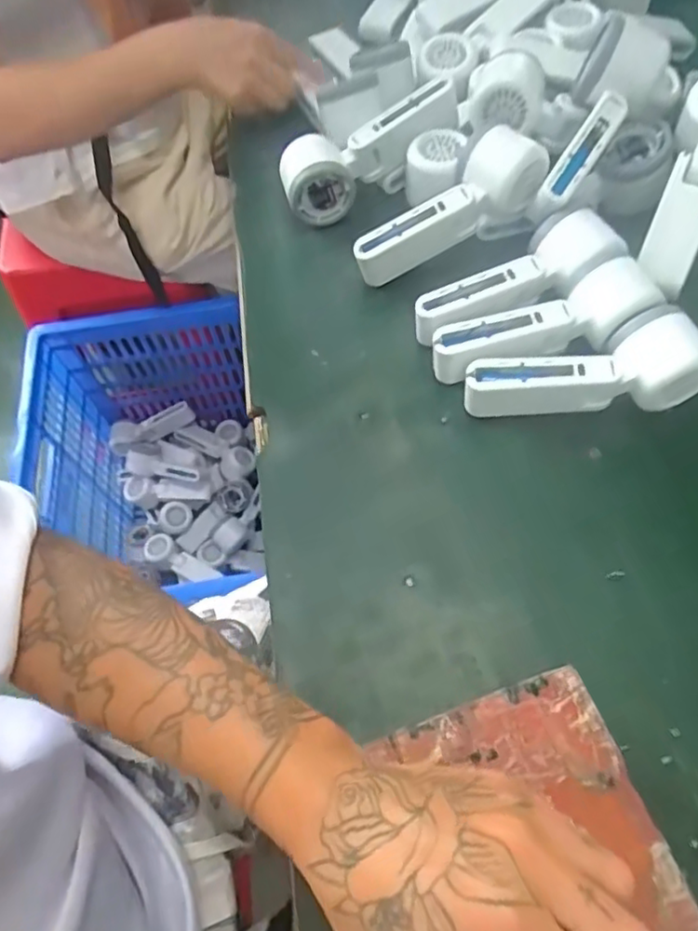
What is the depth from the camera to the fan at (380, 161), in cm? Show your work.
Edges: (284, 194), (457, 118)
Physical size across the line of sight ≈ 16.6 cm
Apparent size = sqrt((457 - 284)^2 + (194 - 118)^2) = 189 px
Focal length ≈ 610 px
Depth = focal length * physical size / apparent size = 610 * 16.6 / 189 = 53.6 cm
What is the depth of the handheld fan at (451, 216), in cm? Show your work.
Edges: (367, 285), (538, 144)
Physical size across the line of sight ≈ 18.0 cm
Apparent size = sqrt((538 - 367)^2 + (285 - 144)^2) = 222 px
Depth = focal length * physical size / apparent size = 610 * 18.0 / 222 = 49.5 cm
